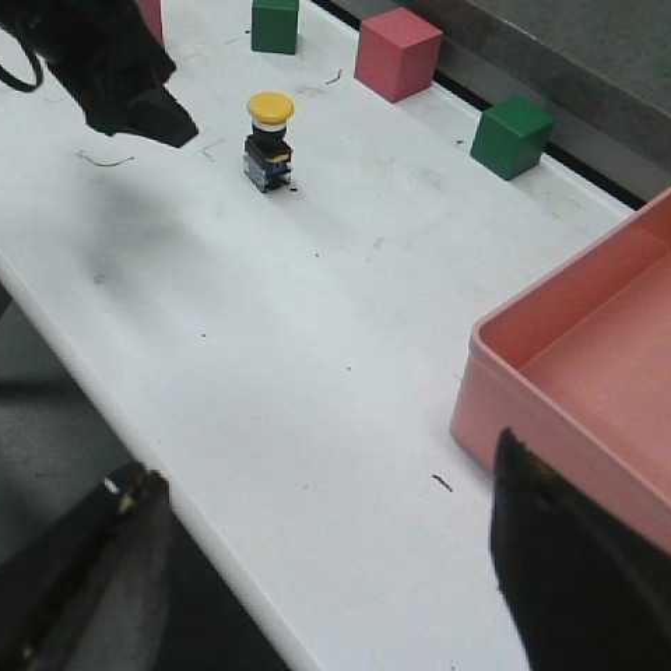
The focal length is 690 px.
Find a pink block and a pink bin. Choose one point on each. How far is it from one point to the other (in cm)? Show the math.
Pink block: at (399, 45), depth ≈ 66.8 cm
Pink bin: at (622, 366), depth ≈ 51.0 cm
Difference across the image ≈ 33.3 cm
Depth difference = 66.8 - 51.0 = 15.8 cm
Straight-line distance = sqrt(difference across the image^2 + depth difference^2) = sqrt(33.3^2 + 15.8^2) = 36.9 cm
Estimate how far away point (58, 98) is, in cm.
65.8
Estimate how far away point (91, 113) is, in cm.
45.3
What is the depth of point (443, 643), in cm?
38.4
